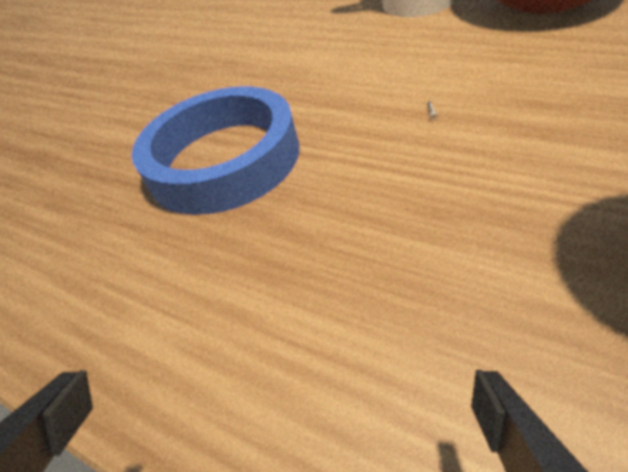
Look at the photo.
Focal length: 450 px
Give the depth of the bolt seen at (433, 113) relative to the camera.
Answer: 27.1 cm
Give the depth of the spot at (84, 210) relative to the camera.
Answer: 28.3 cm
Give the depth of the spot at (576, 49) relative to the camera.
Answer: 29.9 cm
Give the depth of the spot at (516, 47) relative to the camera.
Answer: 31.5 cm
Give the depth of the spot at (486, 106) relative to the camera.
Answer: 27.5 cm
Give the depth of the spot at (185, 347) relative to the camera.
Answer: 19.9 cm
